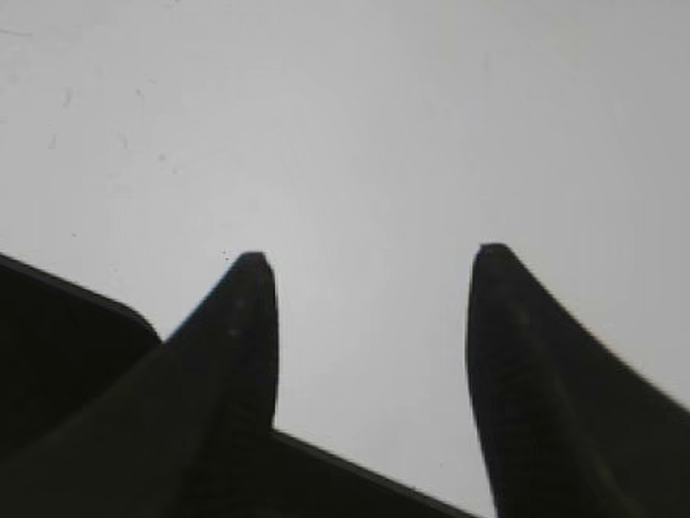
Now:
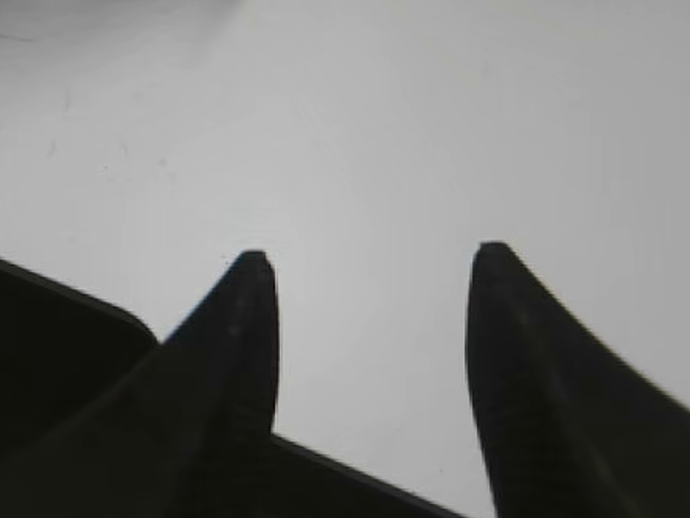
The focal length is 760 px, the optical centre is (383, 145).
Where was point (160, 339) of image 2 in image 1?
[163, 339]
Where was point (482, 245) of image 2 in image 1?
[482, 246]
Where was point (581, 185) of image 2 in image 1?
[583, 183]
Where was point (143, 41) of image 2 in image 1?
[144, 37]
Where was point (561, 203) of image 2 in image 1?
[563, 200]
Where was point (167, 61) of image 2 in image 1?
[168, 57]
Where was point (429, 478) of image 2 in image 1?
[431, 474]
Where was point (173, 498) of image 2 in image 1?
on the gripper
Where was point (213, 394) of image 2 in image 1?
on the gripper
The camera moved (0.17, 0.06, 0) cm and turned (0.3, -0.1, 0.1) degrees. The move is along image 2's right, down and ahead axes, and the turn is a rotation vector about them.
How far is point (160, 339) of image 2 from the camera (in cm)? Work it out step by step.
In image 1: (163, 339)
Lens distortion: small
With the camera's turn undone = (163, 339) rotated by (-0.3, 0.1, -0.1) degrees = (164, 344)
Disparity in y = 344 − 339 = 5 px, too small to triangulate
Estimated depth ≈ 35.3 cm
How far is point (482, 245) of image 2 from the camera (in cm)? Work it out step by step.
In image 1: (482, 246)
Lens distortion: small
With the camera's turn undone = (482, 246) rotated by (-0.3, 0.1, -0.1) degrees = (484, 250)
Disparity in y = 250 − 245 = 5 px, too small to triangulate
Estimated depth ≈ 38.5 cm
